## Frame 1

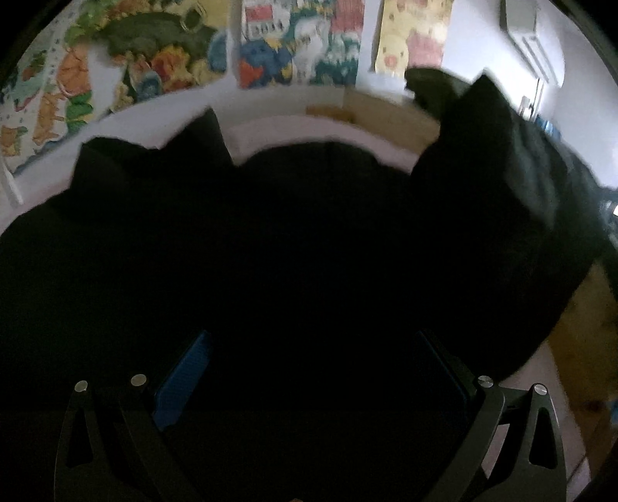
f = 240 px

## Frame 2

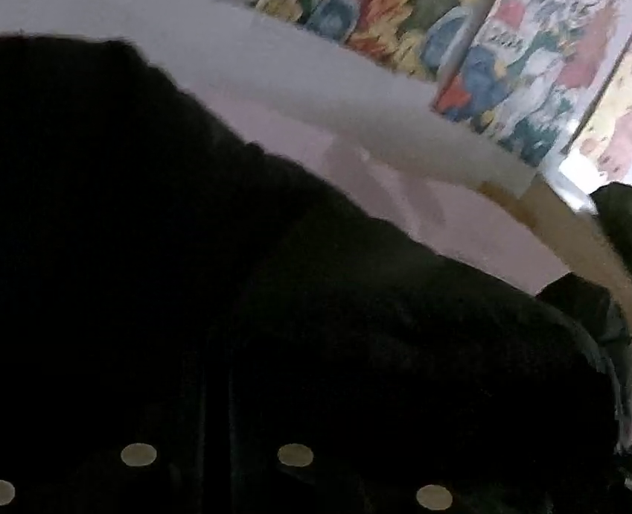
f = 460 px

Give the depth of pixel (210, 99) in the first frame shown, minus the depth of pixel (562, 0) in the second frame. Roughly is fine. -14 cm
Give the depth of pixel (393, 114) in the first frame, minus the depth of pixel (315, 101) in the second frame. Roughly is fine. -16 cm
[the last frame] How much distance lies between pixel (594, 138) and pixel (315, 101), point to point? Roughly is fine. 52 cm
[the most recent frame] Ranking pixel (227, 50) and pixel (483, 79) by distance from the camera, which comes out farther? pixel (483, 79)
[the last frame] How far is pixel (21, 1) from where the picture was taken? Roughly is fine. 28 cm
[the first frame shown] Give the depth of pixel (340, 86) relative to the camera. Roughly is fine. 40 cm
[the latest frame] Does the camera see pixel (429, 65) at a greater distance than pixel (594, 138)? no
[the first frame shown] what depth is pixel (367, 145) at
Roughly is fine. 22 cm
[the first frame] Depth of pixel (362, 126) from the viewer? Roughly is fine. 37 cm
